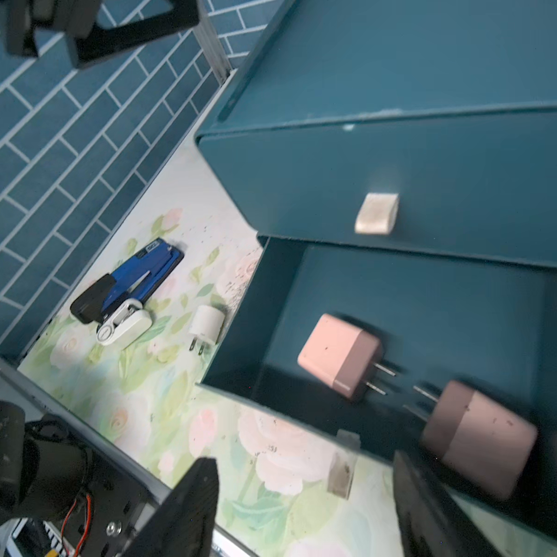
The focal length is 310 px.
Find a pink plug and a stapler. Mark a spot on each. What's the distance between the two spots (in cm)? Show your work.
Pink plug: at (340, 354), depth ~ 20.7 cm
Stapler: at (111, 300), depth ~ 42.4 cm
Offset across the image ~ 28.0 cm
Depth offset = 42.4 - 20.7 = 21.7 cm
Distance = sqrt(offset across the image**2 + depth offset**2) = sqrt(28.0**2 + 21.7**2) = 35.4 cm
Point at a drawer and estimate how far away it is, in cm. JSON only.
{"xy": [473, 321], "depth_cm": 21.3}
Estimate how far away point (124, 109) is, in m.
0.607
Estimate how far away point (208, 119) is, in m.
0.158
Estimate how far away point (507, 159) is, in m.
0.111
